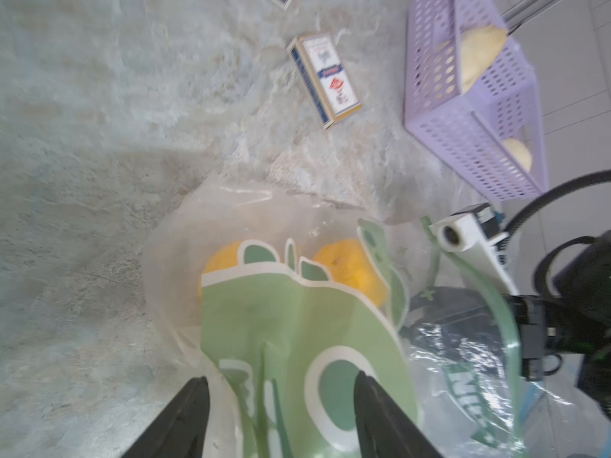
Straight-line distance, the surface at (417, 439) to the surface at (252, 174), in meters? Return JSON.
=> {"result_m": 0.204}
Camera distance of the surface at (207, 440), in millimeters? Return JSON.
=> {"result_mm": 166}
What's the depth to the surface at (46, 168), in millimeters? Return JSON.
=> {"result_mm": 141}
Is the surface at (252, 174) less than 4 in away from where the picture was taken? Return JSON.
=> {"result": false}
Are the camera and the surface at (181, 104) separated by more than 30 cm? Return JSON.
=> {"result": false}
